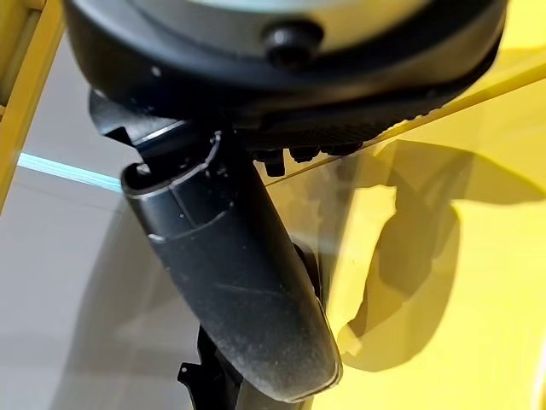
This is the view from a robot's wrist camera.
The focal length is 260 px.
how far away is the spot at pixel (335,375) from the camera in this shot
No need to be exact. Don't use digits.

four inches

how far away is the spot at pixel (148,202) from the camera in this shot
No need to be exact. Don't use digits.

two inches

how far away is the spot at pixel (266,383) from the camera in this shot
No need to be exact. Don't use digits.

three inches

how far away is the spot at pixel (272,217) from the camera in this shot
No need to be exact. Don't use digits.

three inches

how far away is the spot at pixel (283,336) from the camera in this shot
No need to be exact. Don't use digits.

three inches

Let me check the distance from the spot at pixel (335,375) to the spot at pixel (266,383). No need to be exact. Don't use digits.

one inch

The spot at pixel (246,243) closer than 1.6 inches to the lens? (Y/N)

N

